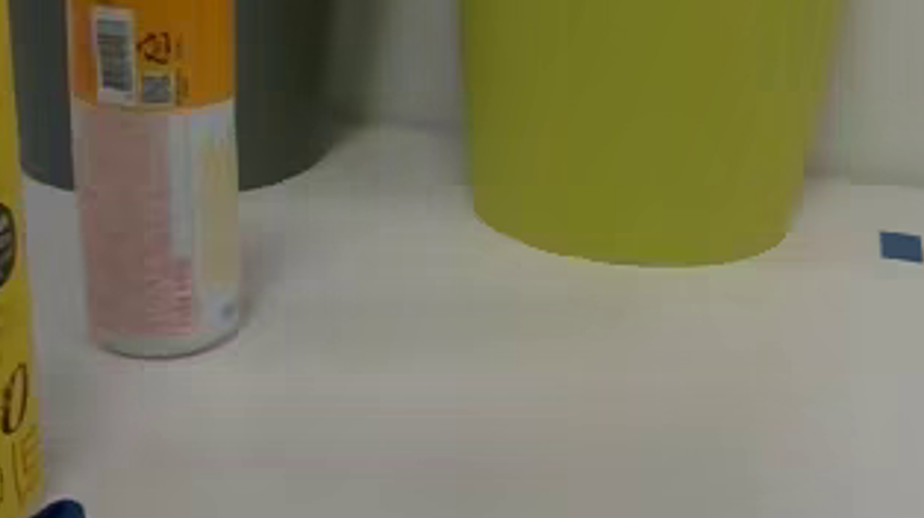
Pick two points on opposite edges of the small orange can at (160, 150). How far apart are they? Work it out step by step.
Real size ≈ 5.0 cm
Edge pixels: (74, 152), (233, 149)
Size in pixels = √((233 - 74)² + (152 - 149)²) = 159 px
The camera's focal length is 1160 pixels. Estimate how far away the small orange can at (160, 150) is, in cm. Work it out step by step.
Depth = focal length · real size / size in pixels = 1160 · 5.0 / 159 = 36.5 cm
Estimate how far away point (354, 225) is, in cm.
53.2
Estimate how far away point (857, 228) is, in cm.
56.7
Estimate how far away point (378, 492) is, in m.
0.329
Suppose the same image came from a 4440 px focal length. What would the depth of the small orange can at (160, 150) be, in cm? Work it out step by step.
Depth = focal length · real size / size in pixels = 4440 · 5.0 / 159 = 139.6 cm
